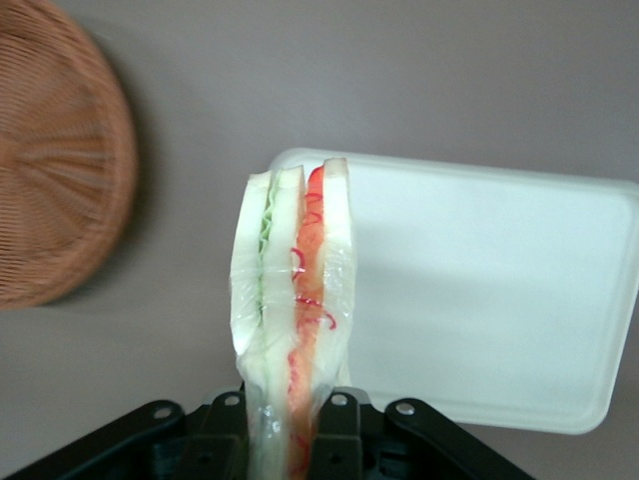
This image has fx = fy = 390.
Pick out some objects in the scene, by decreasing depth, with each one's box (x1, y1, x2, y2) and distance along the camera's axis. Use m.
white plastic tray: [272, 149, 639, 433], 0.400 m
brown wicker basket: [0, 0, 136, 309], 0.375 m

